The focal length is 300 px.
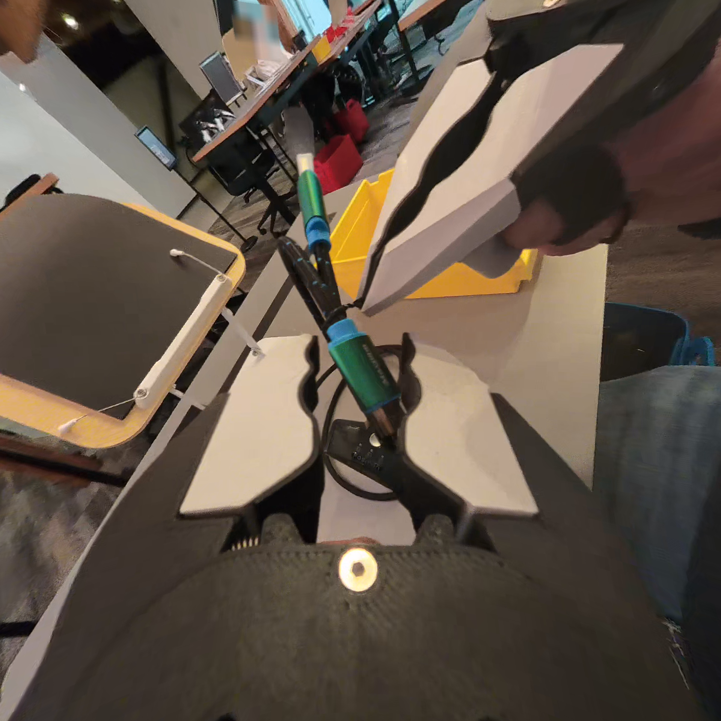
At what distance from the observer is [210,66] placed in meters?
2.620

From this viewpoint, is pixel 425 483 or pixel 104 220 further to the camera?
pixel 104 220

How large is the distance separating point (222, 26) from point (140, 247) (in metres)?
2.483

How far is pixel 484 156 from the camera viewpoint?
97mm

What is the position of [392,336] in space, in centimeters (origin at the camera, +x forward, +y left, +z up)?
(45.0, -4.8, 3.6)

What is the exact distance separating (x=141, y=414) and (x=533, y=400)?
454 mm

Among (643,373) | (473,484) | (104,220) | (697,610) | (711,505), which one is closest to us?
(473,484)

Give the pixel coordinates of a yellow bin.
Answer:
(351, 249)

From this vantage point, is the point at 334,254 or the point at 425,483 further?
the point at 334,254

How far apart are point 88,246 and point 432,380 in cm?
57.3

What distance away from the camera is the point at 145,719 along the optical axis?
36 mm

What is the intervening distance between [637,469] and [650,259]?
1134mm

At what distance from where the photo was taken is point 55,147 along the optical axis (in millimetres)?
3377

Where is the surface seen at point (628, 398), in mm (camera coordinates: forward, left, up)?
(302, -267, -38)

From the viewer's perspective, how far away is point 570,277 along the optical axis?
13.80 inches

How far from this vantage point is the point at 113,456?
2294 mm

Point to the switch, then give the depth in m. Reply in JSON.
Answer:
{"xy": [364, 448], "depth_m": 0.317}

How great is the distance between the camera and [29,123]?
3.221 metres

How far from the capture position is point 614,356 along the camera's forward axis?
720mm
